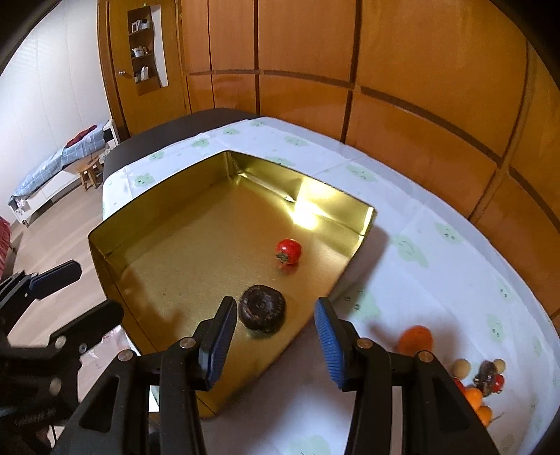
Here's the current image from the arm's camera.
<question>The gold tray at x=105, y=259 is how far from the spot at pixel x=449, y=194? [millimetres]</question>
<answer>640 mm</answer>
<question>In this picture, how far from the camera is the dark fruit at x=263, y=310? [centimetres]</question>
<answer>18.3 cm</answer>
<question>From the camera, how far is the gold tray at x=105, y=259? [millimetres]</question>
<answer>240 mm</answer>
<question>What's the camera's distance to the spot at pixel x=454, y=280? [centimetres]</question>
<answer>23.0 cm</answer>
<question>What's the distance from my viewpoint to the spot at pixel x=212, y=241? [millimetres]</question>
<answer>270 mm</answer>
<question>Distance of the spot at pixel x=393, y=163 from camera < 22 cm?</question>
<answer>No</answer>
